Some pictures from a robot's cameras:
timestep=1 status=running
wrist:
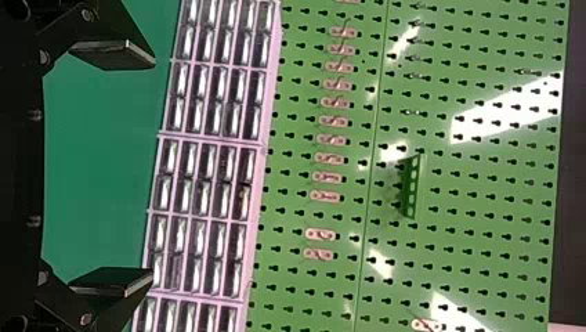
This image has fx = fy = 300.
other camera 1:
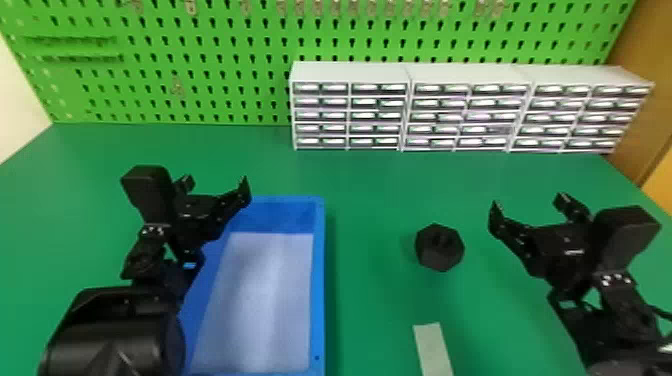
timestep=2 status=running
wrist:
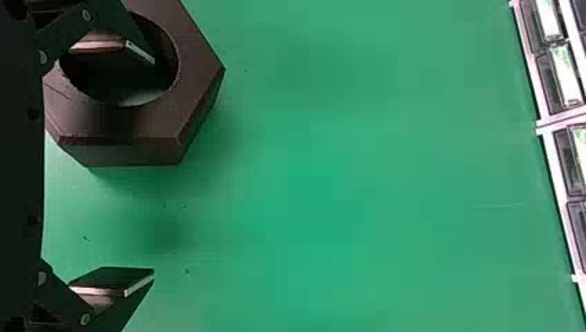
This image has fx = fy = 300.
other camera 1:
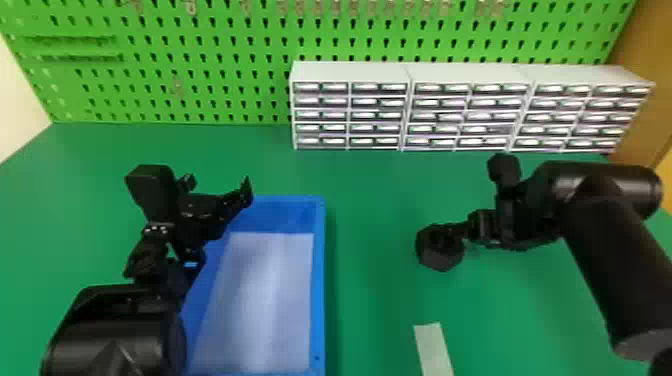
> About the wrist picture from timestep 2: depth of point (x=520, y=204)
About 30.7 cm.
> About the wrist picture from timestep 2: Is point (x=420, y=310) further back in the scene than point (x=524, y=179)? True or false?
False.
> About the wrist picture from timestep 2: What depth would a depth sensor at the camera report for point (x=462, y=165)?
About 29.0 cm.
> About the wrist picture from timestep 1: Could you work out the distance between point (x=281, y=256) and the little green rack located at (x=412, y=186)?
About 37.6 cm.
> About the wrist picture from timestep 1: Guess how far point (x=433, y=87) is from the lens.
About 80.1 cm.
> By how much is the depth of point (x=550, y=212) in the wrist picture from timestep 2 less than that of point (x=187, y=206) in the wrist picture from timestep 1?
30.8 cm.
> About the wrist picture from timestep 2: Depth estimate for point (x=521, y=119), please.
About 33.6 cm.
